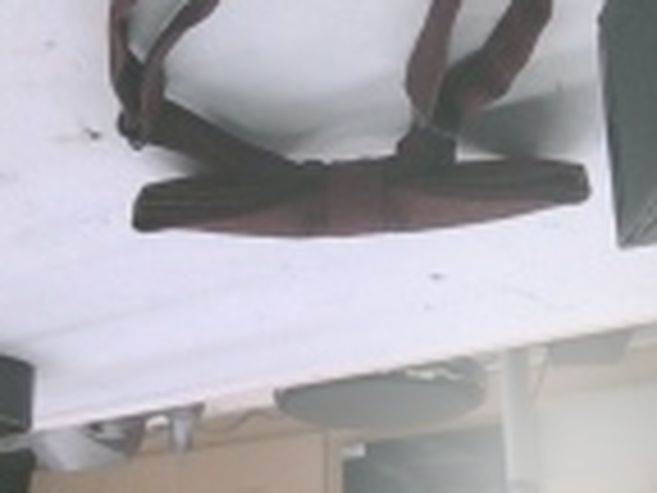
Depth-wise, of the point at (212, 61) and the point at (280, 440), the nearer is the point at (212, 61).
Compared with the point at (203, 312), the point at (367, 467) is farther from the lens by 2.5 m.
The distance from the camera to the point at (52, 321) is 0.4 m.
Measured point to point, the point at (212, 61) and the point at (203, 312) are 0.2 m apart.
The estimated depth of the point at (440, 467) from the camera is 2.8 m.
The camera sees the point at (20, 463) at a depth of 3.6 m.
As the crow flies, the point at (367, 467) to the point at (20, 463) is 1.4 m.
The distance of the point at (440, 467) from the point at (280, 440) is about 0.6 m.
